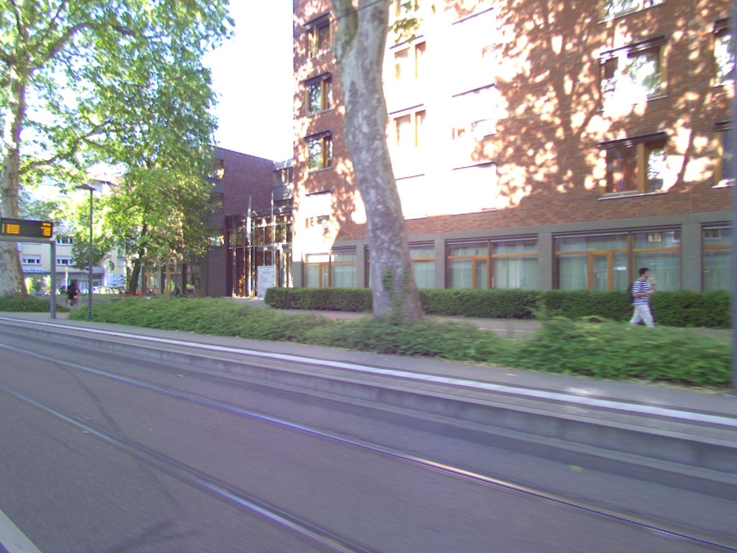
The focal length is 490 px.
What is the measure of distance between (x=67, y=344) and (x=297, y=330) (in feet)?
18.9

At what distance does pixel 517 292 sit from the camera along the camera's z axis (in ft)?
56.7

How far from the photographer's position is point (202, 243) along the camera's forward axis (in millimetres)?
38468

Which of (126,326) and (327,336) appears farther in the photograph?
(126,326)

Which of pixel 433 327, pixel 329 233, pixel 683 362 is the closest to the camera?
pixel 683 362

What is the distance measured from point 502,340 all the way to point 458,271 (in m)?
13.3

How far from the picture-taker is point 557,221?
714 inches

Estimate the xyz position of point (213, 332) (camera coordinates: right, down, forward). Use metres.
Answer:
(-3.75, 1.31, 11.54)

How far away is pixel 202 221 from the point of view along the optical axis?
4069 centimetres

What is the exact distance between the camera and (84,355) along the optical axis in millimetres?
10147

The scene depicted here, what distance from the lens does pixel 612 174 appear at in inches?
693

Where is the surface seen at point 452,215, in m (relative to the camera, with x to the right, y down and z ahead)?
(3.53, -2.52, 20.79)

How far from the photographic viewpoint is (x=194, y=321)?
12321 mm

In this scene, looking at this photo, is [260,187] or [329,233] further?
[260,187]

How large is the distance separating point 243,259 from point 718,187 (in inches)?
1375

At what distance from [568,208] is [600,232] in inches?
54.8

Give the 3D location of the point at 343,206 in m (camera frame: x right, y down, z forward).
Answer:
(-1.28, -3.44, 24.64)

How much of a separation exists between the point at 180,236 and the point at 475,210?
1035 inches

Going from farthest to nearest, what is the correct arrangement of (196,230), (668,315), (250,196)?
(250,196) > (196,230) > (668,315)

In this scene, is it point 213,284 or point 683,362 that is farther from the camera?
point 213,284

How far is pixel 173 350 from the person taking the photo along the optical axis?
8632mm

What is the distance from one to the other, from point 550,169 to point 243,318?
12.7 meters

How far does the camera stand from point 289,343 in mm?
10194
